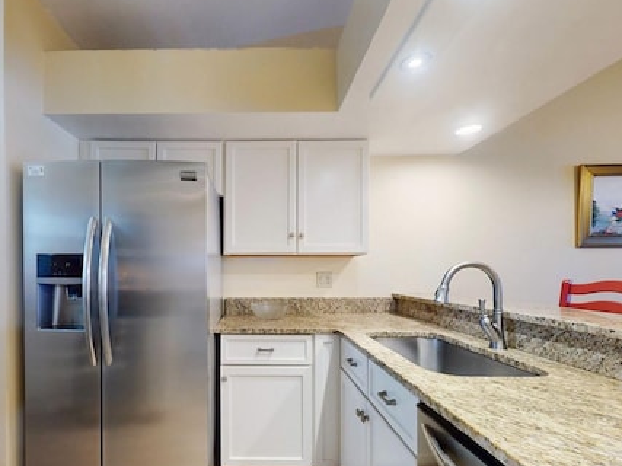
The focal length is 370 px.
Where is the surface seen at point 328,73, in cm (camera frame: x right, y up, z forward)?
(7, 86, 222)

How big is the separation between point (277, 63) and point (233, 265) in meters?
1.36

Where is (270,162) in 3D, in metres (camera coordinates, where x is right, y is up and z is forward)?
(-0.30, 0.46, 2.56)

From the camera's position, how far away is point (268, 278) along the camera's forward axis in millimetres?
2779

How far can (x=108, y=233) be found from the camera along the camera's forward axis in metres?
1.65

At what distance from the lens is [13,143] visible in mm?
1705

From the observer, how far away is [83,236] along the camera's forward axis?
65.9 inches

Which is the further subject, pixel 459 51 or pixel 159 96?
pixel 159 96

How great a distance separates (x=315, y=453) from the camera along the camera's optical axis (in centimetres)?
203

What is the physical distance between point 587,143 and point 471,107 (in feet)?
5.26

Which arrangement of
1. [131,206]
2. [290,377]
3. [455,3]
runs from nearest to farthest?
[455,3] < [131,206] < [290,377]

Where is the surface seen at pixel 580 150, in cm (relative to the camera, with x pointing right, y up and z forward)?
(200, 59, 333)

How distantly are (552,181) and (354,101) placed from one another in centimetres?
200

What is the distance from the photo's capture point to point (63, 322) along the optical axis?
5.41 feet

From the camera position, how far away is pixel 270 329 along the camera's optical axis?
2.07 metres

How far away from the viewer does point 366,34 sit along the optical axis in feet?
5.47

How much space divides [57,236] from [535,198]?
3319mm

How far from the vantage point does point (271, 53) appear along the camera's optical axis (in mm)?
2203

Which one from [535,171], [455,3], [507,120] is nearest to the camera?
[455,3]

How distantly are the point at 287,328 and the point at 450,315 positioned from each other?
88cm

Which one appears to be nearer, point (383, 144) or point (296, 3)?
point (296, 3)

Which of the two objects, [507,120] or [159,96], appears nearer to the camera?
[159,96]

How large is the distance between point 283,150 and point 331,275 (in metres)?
0.98
